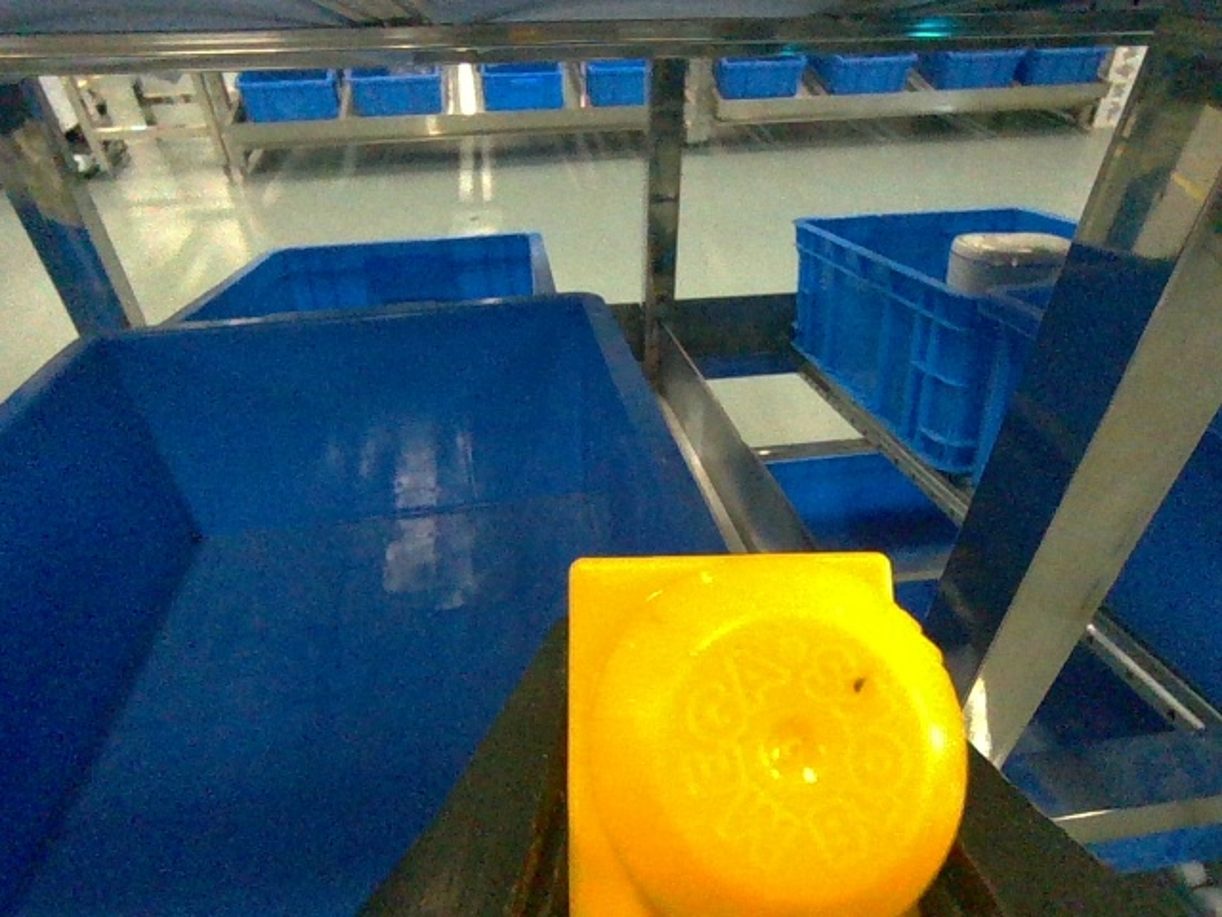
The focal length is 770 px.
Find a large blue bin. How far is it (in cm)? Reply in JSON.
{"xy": [358, 276], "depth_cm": 93.5}
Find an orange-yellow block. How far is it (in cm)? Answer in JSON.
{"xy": [770, 749], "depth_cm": 6.1}
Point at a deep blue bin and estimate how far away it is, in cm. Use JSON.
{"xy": [294, 533], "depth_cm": 59.9}
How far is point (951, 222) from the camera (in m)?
1.016
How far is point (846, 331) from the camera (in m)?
0.871
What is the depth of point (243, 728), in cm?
44.8
